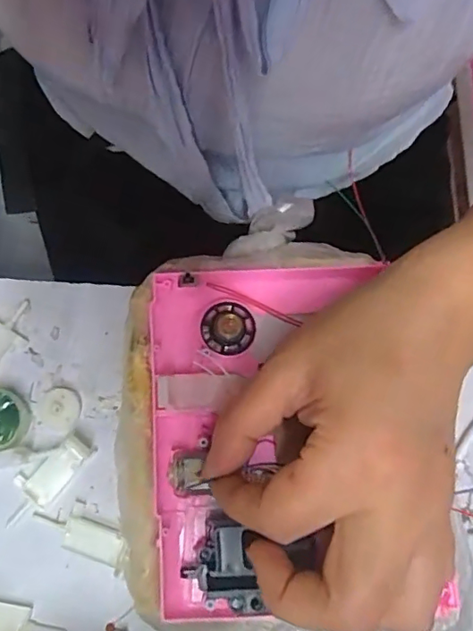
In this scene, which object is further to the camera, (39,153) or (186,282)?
(39,153)

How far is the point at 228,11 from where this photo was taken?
0.678ft

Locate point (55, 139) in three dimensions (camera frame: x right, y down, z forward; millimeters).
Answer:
(-148, -142, 411)

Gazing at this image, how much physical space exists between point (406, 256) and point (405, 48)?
93mm

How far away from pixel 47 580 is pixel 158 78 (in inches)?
10.20

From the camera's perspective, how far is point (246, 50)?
8.64 inches

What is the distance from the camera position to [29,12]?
23.3 centimetres

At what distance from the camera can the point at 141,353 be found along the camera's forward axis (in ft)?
0.856

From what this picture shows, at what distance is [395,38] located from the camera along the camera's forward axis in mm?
234

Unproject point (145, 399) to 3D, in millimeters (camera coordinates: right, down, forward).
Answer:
(-46, 41, 254)

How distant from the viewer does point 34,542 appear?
0.270m

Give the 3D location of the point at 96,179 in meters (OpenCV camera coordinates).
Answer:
(-0.120, -0.116, 0.433)

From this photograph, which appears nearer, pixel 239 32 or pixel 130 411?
pixel 239 32

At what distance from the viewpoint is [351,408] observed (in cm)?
18.5

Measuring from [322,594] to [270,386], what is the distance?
74mm

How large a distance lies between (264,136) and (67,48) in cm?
10.9

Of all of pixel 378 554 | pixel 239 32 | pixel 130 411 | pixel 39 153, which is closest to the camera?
pixel 378 554

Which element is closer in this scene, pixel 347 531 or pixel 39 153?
pixel 347 531

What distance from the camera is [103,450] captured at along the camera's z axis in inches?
11.21

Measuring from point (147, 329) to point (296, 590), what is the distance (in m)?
0.136

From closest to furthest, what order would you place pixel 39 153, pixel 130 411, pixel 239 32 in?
pixel 239 32 < pixel 130 411 < pixel 39 153

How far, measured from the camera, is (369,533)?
182mm

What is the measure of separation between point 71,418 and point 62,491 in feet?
0.126
